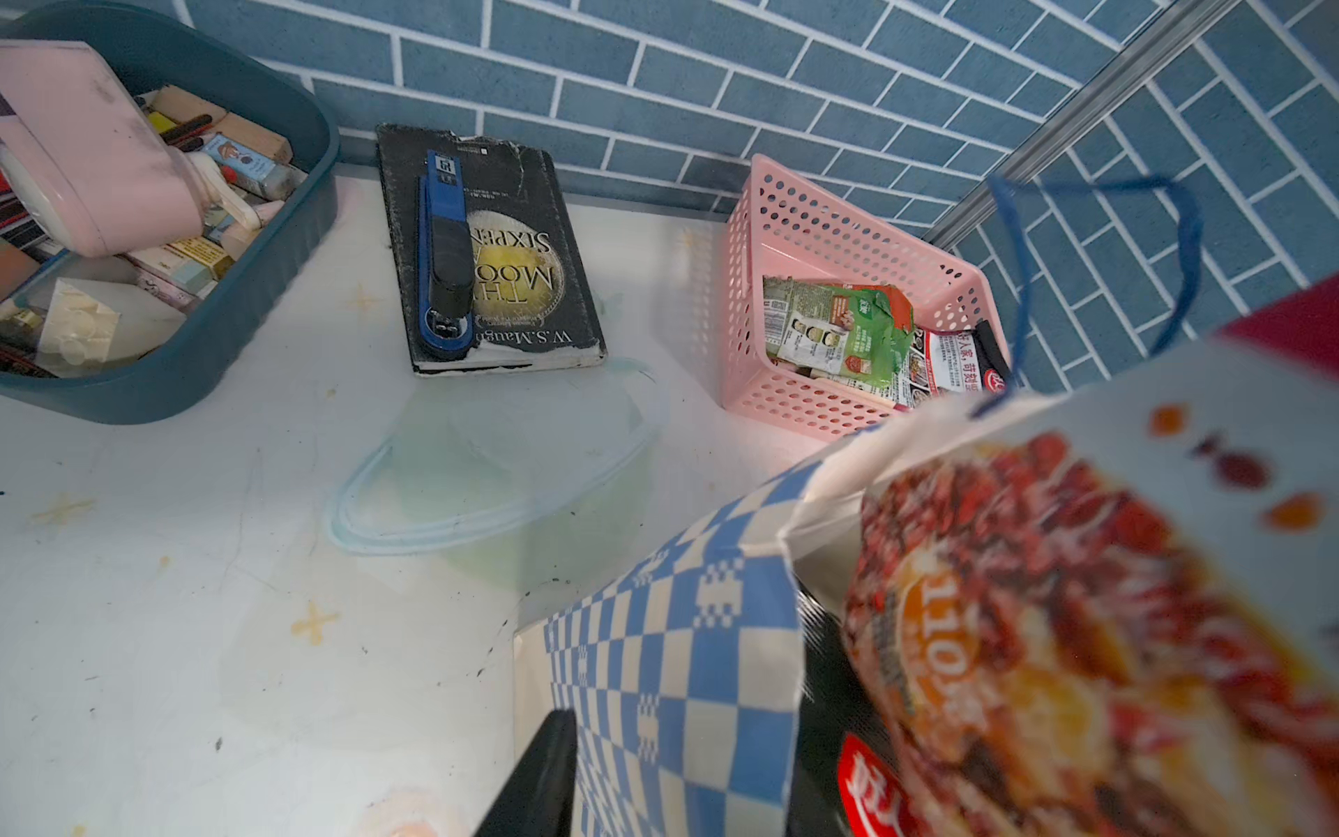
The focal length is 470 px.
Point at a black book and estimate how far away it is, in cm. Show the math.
Location: (537, 323)
Edges: (395, 260), (572, 230)
Apparent size = sqrt((572 - 395)^2 + (260 - 230)^2) = 180 px
Real size: about 14.7 cm
Distance = focal length * real size / apparent size = 470 * 14.7 / 180 = 38.4 cm
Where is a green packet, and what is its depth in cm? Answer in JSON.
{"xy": [839, 329], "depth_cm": 48.5}
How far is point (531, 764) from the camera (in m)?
0.08
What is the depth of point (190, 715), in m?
0.24
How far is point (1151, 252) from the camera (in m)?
0.56
